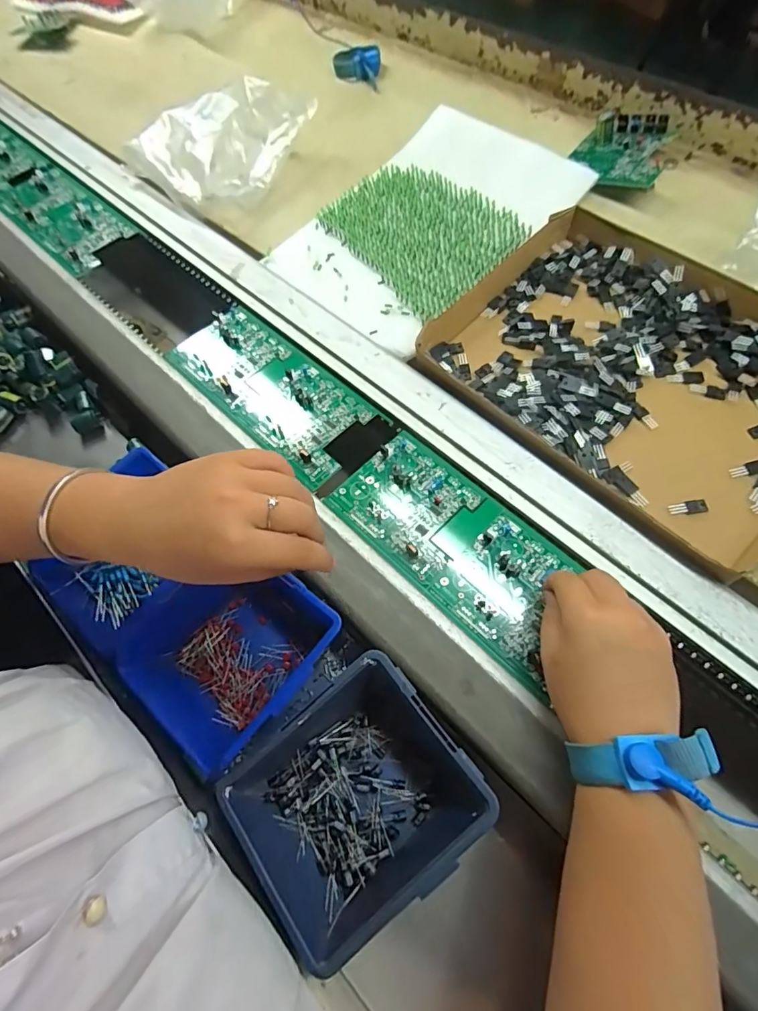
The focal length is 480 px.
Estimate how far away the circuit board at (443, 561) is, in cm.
36.1
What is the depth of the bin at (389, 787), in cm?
30.4
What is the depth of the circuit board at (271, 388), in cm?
43.5
